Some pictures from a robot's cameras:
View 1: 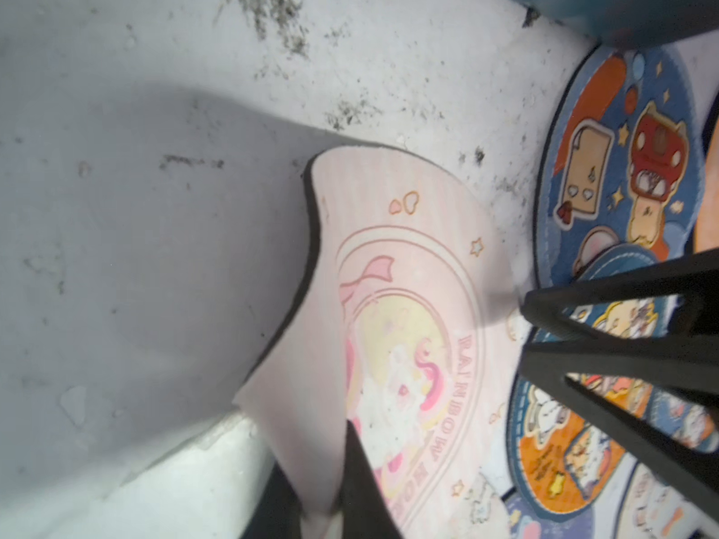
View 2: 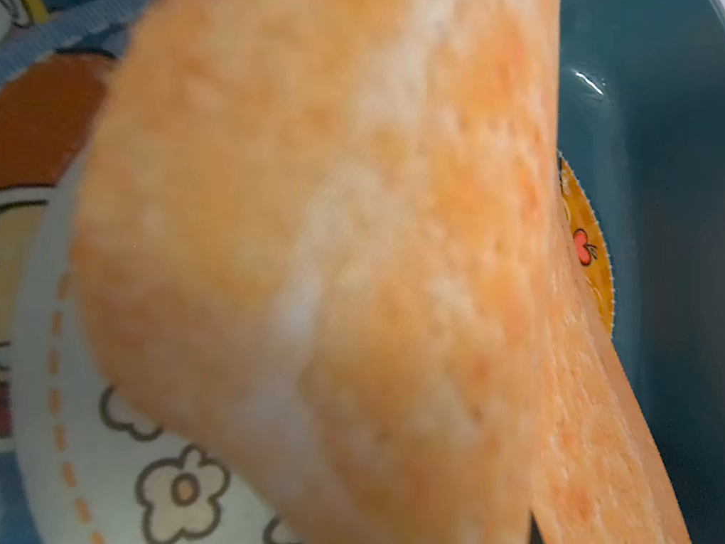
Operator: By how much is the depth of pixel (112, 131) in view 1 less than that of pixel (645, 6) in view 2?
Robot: 10.9 cm.
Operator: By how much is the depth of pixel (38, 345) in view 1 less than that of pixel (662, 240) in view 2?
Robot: 14.1 cm.
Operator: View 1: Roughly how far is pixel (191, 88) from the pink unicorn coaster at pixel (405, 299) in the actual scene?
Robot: About 10.0 cm.
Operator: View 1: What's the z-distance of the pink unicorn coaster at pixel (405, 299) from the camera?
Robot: About 12.8 cm.
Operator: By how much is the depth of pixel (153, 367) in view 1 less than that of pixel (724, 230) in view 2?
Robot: 9.9 cm.
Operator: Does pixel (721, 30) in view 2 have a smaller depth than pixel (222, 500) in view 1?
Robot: Nope.
